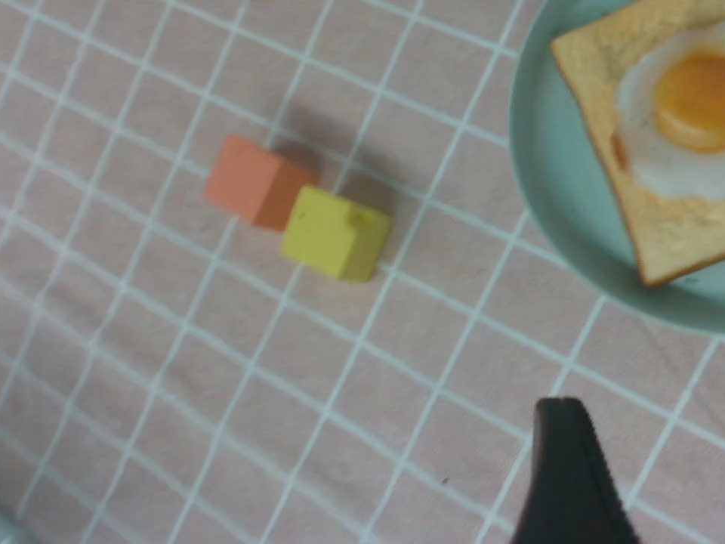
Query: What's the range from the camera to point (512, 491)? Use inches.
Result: ~12.1 in
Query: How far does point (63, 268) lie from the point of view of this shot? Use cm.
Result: ~43.0 cm
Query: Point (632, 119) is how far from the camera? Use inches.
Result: ~10.8 in
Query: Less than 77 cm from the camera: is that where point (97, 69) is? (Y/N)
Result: Y
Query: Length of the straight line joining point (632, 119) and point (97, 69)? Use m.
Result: ~0.315 m
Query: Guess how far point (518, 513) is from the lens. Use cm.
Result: ~30.6 cm
